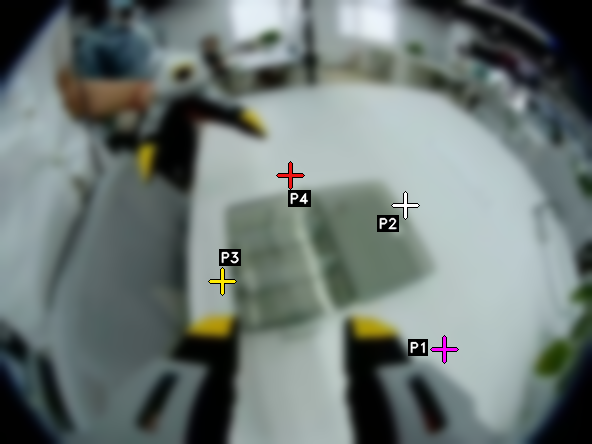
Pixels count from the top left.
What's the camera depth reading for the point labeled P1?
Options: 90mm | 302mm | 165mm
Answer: 165mm
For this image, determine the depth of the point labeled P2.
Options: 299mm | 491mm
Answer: 299mm
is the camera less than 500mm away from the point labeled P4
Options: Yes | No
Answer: Yes
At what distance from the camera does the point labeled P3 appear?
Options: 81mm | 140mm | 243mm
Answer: 243mm
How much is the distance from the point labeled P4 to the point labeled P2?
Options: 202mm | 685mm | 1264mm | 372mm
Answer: 202mm
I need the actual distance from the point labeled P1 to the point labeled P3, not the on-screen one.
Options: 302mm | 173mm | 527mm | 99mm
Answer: 302mm
